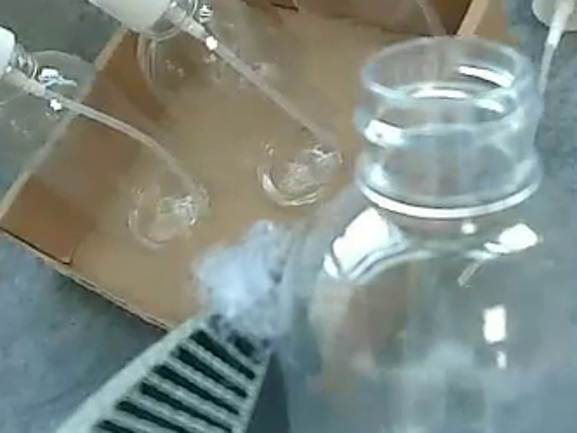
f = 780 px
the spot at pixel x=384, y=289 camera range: 11.2 centimeters.
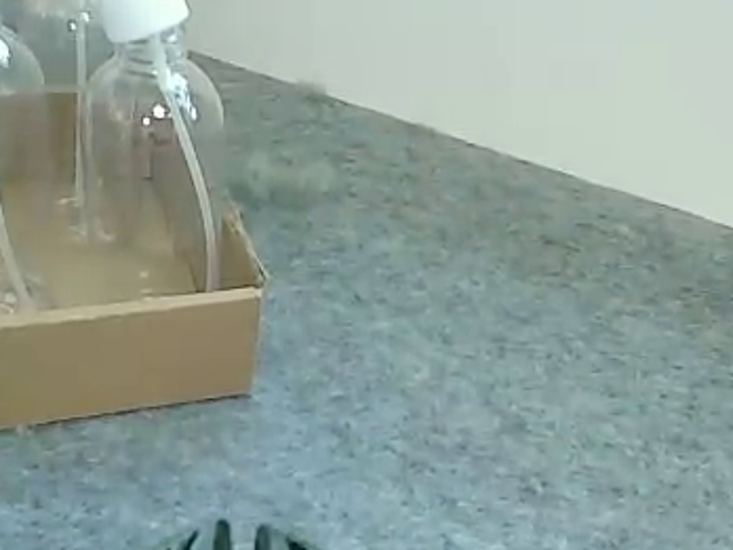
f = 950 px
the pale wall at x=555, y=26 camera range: 43.2 centimeters.
